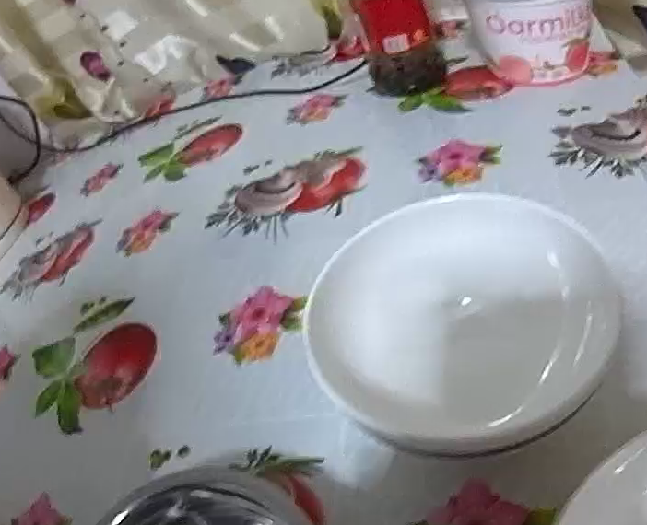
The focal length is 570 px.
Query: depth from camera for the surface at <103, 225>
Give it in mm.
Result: 490 millimetres
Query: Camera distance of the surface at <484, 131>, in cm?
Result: 39.0 centimetres
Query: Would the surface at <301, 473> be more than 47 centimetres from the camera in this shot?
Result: No
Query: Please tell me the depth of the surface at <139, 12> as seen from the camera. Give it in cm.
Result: 53.7 centimetres
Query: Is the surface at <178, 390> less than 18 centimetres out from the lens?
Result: No
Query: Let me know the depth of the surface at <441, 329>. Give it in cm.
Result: 22.6 centimetres
